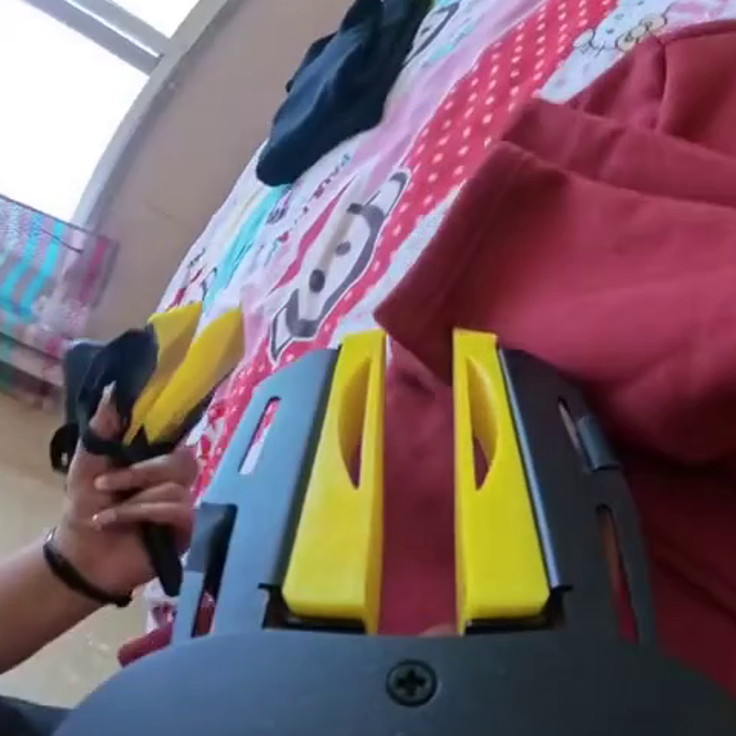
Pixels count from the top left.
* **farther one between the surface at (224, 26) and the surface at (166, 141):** The surface at (166, 141).
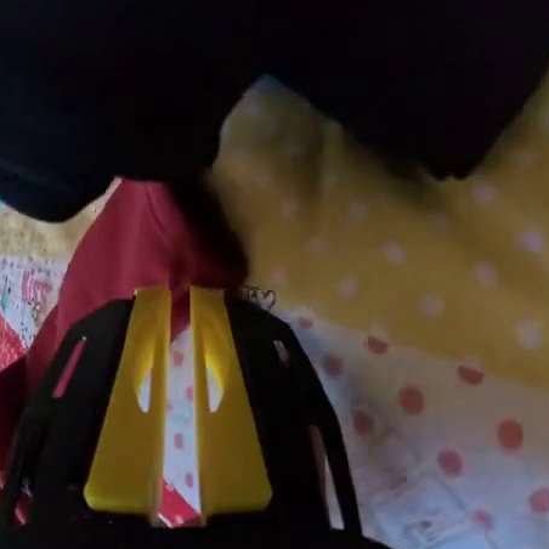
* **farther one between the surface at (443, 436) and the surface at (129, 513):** The surface at (443, 436).
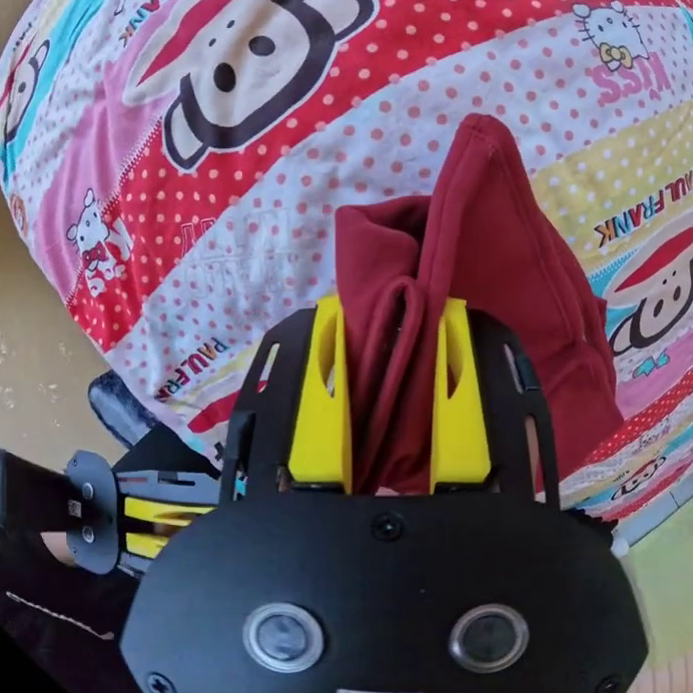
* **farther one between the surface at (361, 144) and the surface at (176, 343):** The surface at (176, 343).
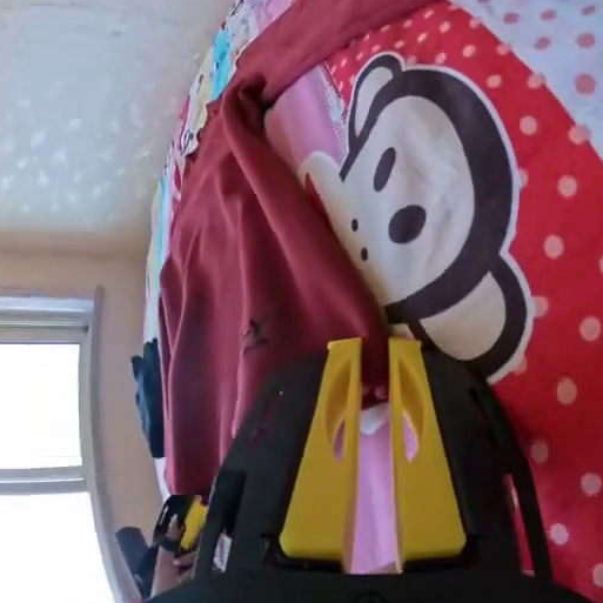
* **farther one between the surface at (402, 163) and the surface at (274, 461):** The surface at (402, 163).
